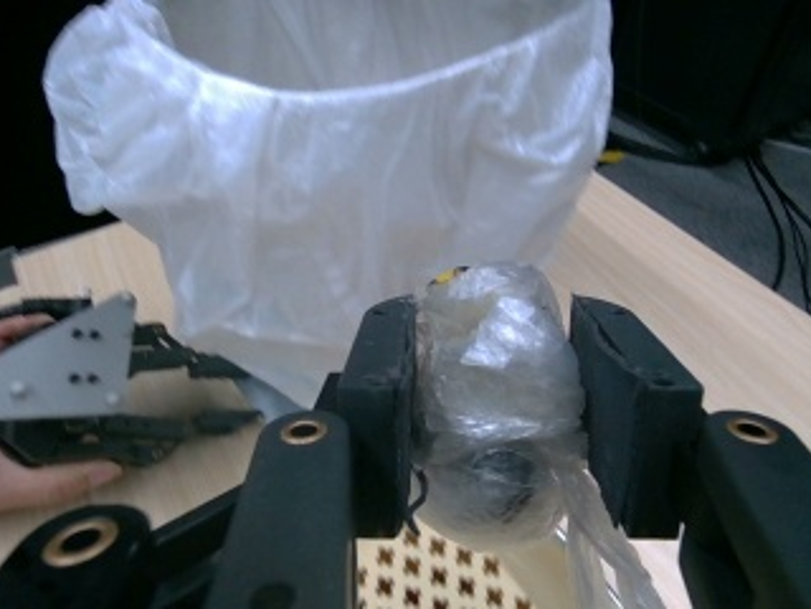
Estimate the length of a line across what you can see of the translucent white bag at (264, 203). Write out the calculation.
True span ≈ 23.1 cm
Endpoints: (72, 203), (574, 203)
Span in pixels = 574 - 72 = 502 px
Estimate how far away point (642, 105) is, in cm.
176.1
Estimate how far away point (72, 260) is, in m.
0.47
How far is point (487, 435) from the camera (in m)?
0.09
